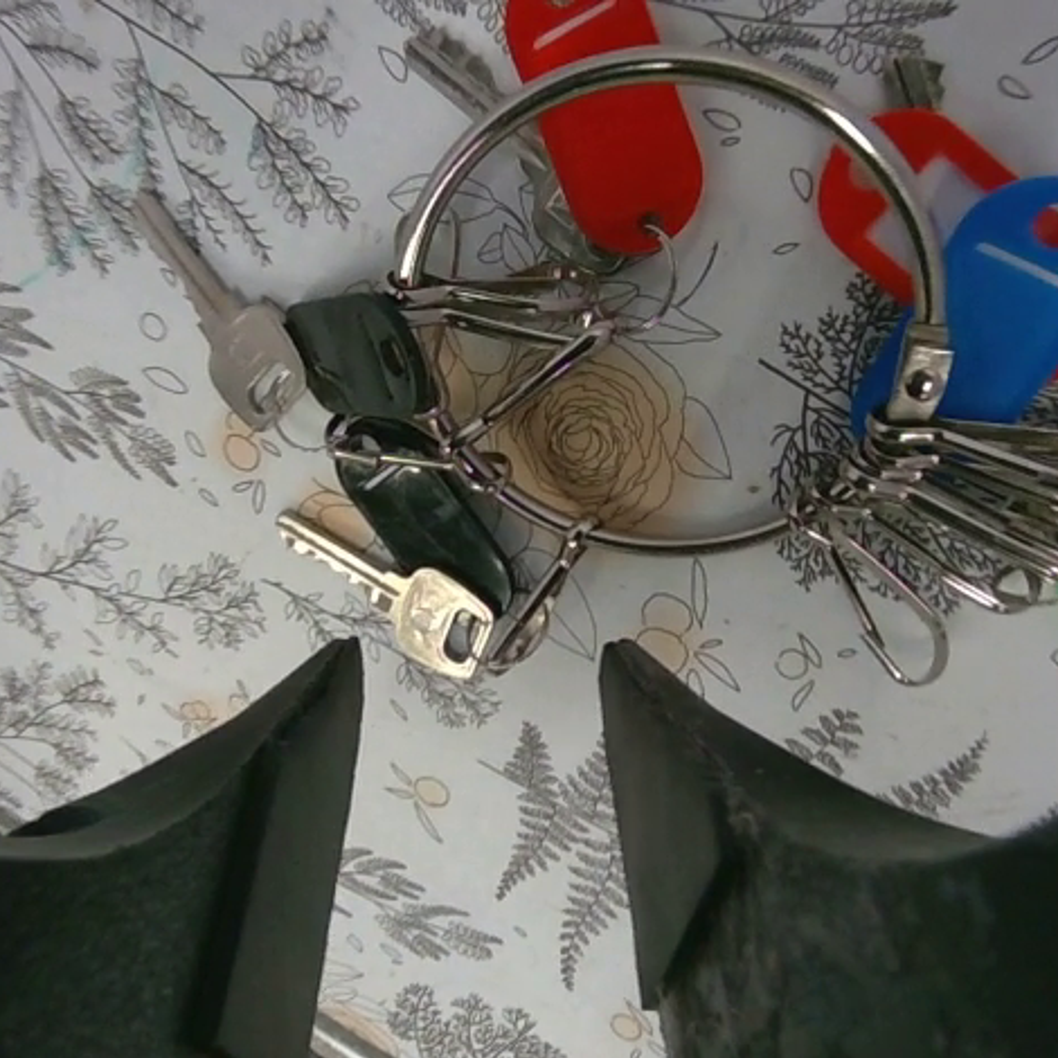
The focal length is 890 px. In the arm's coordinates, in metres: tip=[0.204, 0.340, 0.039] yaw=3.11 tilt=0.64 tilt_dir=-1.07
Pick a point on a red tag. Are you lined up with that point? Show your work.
Red tag: at (622, 145)
Spot straight below the gripper: (534, 602)
Error right in the image ≈ 0.014 m
Error up in the image ≈ 0.081 m
Image right, in the arm's axes = (cos(yaw), sin(yaw)) = (cos(3.11), sin(3.11)) = (-1.000, 0.032)
Image up, in the arm's axes = (-sin(yaw), cos(yaw)) = (-0.032, -1.000)
Move = error right · image right + error up · image up = 0.014 · (-1.000, 0.032) + 0.081 · (-0.032, -1.000) = (-0.017, -0.081) m
New position = tip + move = (0.204, 0.340) + (-0.017, -0.081) = (0.187, 0.259) m
Distance to move = √((-0.017)² + (-0.081)²) = 0.083 m
Lined up (within 0.02 m)? 0.083 ≥ 0.02, so no
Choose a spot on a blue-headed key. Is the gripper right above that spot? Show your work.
Blue-headed key: at (1023, 293)
Spot straight below the gripper: (534, 602)
Error right in the image ≈ 0.073 m
Error up in the image ≈ 0.060 m
Image right, in the arm's axes = (cos(yaw), sin(yaw)) = (cos(3.11), sin(3.11)) = (-1.000, 0.032)
Image up, in the arm's axes = (-sin(yaw), cos(yaw)) = (-0.032, -1.000)
Move = error right · image right + error up · image up = 0.073 · (-1.000, 0.032) + 0.060 · (-0.032, -1.000) = (-0.075, -0.058) m
New position = tip + move = (0.204, 0.340) + (-0.075, -0.058) = (0.129, 0.282) m
Distance to move = √((-0.075)² + (-0.058)²) = 0.095 m
Lined up (within 0.02 m)? 0.095 ≥ 0.02, so no
